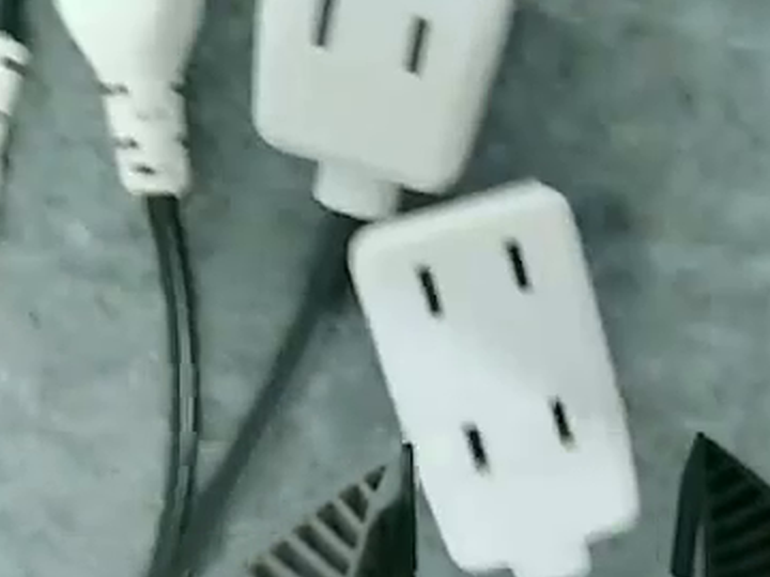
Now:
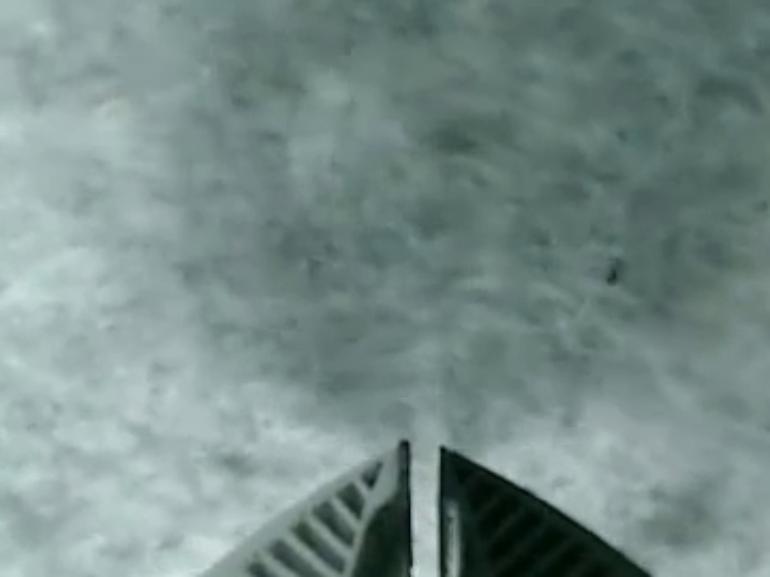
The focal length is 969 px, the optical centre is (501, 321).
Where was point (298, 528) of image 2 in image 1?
on the gripper
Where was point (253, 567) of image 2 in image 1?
on the gripper
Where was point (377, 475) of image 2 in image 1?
on the gripper
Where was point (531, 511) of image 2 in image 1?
on the gripper
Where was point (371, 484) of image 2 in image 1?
on the gripper
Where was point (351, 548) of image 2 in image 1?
on the gripper
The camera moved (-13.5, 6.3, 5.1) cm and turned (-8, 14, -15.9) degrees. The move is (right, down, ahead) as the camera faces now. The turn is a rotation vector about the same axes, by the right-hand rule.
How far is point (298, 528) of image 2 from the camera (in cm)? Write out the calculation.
Same point in image 1: it moves with the camera, so can't triangulate
Depth by eye ≈ 10.5 cm
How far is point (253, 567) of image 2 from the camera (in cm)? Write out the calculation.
Same point in image 1: it moves with the camera, so can't triangulate
Depth by eye ≈ 9.9 cm
